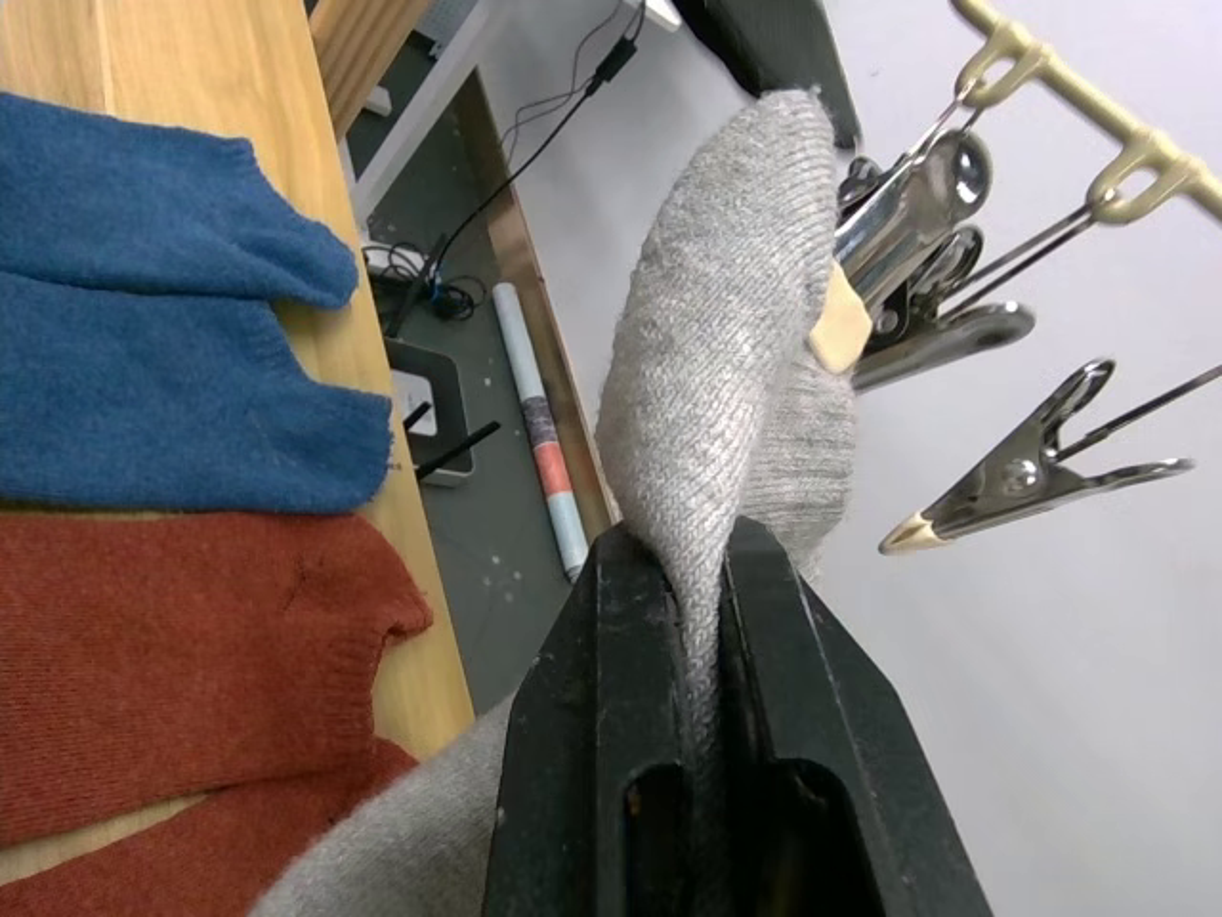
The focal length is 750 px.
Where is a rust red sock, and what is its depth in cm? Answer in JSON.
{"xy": [188, 654], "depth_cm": 22.1}
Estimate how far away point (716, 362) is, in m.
0.085
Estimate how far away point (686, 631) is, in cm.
7.2
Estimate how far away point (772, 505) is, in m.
0.106
